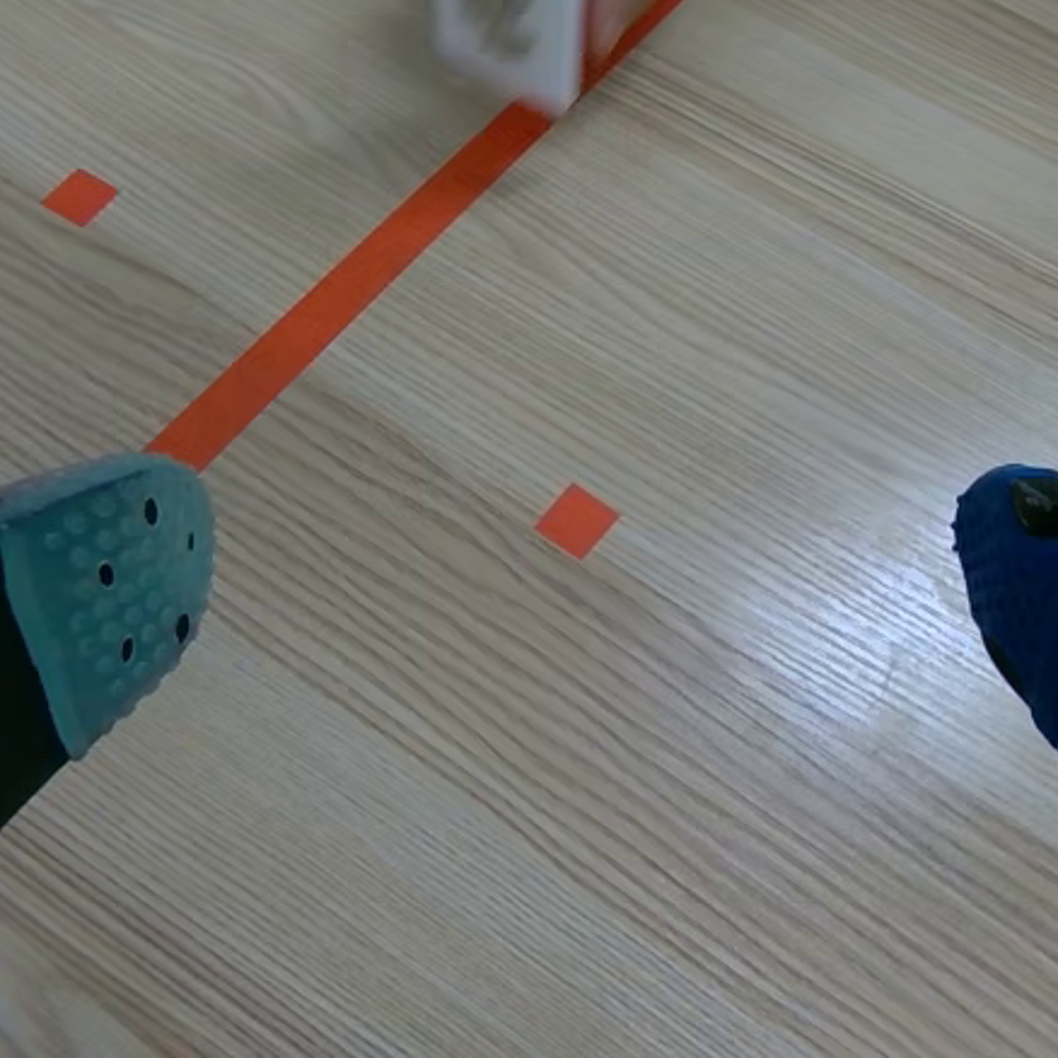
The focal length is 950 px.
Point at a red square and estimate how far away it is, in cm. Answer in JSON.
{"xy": [578, 520], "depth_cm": 30.4}
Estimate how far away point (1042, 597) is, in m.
0.096
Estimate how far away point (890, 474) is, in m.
0.324
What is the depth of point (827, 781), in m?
0.278
